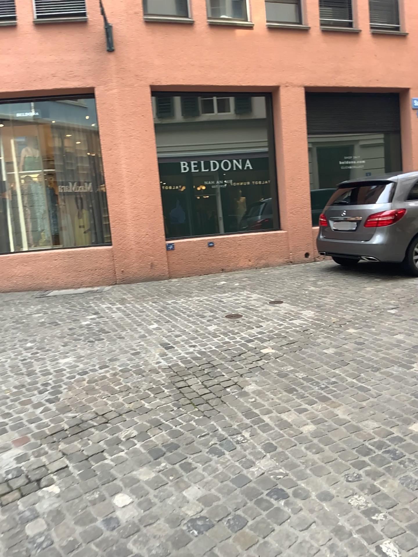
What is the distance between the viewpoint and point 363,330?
4.39 meters

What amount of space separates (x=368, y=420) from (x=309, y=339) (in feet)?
5.04

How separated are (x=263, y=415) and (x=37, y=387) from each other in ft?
5.85

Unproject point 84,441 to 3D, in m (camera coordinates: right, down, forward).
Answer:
(-0.74, 1.02, 2.80)

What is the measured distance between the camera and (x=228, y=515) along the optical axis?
2.10 metres

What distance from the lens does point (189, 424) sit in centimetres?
294

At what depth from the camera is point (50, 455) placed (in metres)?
2.68

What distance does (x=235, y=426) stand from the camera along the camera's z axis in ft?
9.48

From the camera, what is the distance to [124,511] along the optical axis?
7.11 feet

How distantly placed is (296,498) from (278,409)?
888 mm

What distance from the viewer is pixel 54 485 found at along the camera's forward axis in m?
2.40

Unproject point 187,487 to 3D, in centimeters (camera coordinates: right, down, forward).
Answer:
(-10, 108, 232)

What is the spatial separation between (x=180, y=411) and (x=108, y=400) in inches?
22.2

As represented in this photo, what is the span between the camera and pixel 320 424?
283 cm

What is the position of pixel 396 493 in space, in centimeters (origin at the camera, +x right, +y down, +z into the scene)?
(88, 104, 218)

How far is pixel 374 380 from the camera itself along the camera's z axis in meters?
3.33
